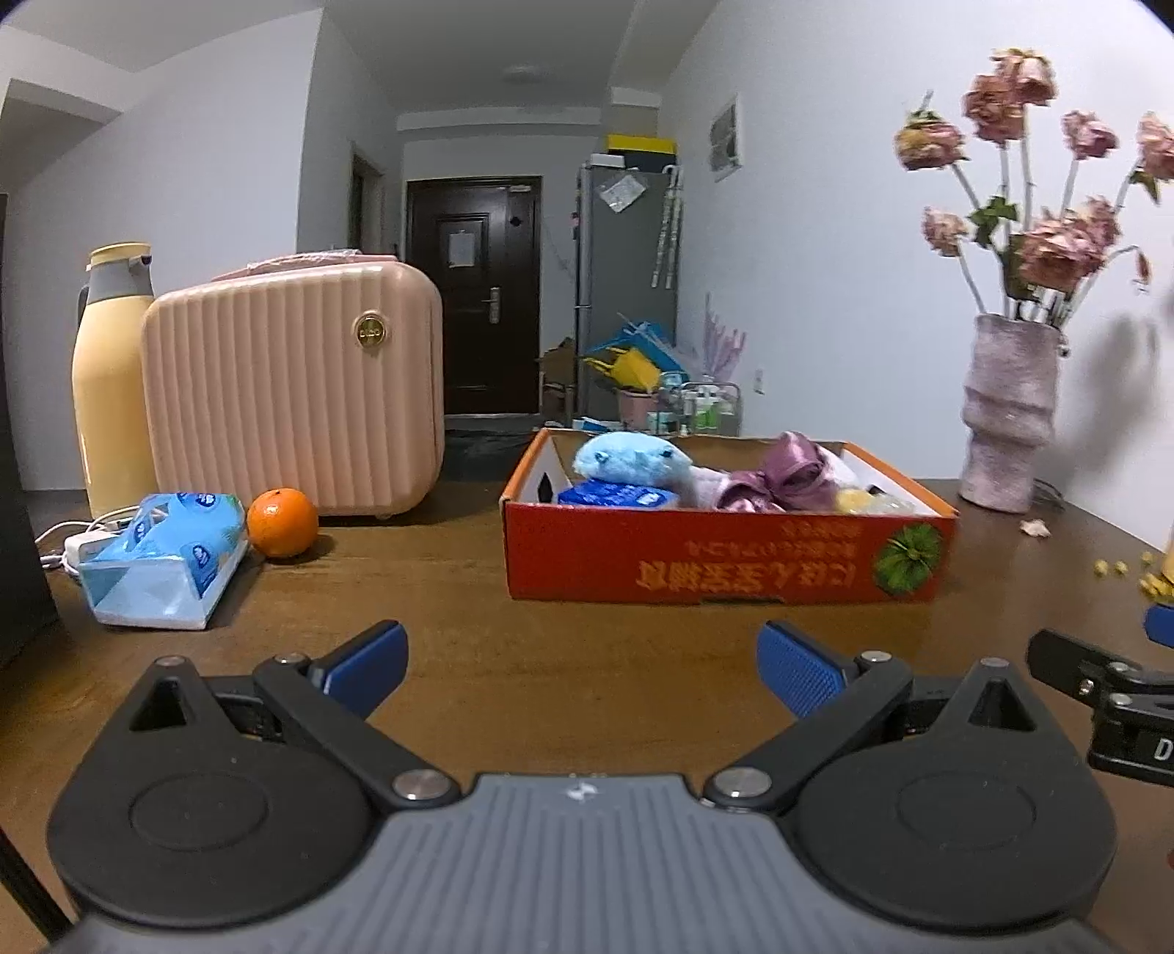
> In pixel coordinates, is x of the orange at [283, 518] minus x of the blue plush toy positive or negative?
negative
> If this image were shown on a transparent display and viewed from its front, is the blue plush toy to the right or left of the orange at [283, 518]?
right
